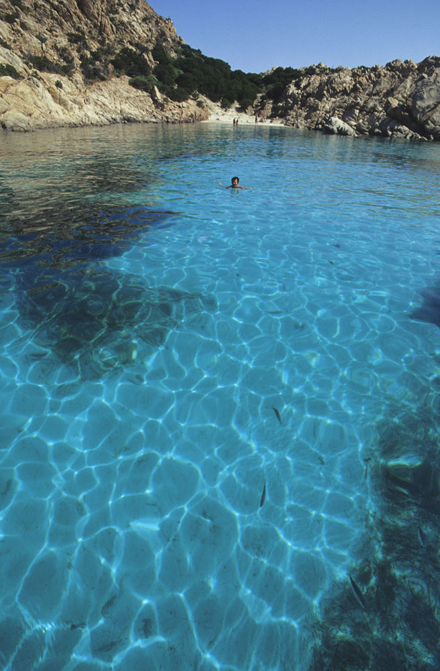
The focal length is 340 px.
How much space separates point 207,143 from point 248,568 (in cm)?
3434

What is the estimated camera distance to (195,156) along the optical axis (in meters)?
23.4

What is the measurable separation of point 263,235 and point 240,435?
6.84 meters

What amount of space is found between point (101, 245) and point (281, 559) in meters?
7.85

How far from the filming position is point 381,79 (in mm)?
56438

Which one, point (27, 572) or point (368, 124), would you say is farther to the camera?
point (368, 124)

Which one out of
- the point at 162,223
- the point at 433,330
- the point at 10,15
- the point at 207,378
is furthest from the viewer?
the point at 10,15

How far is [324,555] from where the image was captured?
319cm

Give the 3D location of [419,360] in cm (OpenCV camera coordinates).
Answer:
(322, 41, 545)

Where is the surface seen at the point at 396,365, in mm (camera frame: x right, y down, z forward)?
(2804, 475, 5352)

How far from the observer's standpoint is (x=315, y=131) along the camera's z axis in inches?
2119

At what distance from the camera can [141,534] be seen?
3271 millimetres

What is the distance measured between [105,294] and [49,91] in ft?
154

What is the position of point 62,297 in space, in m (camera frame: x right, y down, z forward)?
(-2.97, -0.71, 6.34)

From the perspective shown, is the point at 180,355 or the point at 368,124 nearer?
the point at 180,355

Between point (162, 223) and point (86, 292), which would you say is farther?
point (162, 223)

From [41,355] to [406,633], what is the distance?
5.27 meters

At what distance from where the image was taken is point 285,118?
6756cm

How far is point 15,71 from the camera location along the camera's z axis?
119 ft

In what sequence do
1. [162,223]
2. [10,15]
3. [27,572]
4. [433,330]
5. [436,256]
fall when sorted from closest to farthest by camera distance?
[27,572], [433,330], [436,256], [162,223], [10,15]

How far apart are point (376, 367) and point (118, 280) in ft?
16.8

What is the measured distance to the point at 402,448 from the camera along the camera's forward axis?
13.6ft

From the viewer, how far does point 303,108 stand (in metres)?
67.2
